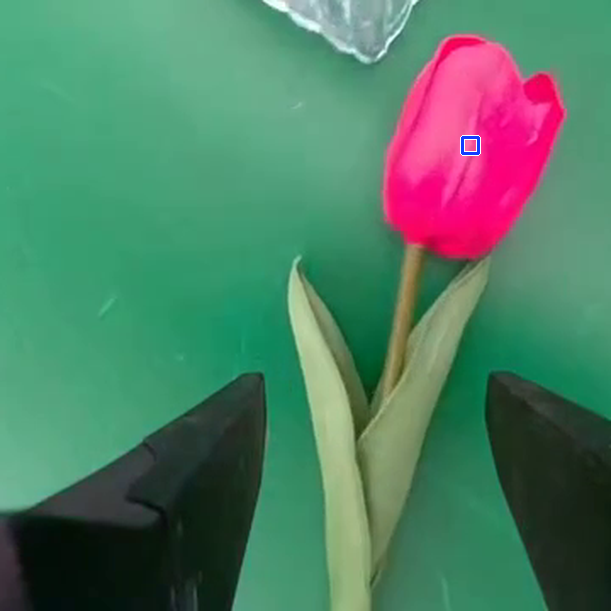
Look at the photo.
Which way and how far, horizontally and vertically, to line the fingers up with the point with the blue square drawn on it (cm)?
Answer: right: 1.8 cm, then up: 4.6 cm
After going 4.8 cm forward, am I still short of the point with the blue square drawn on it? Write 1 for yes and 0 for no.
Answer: 0
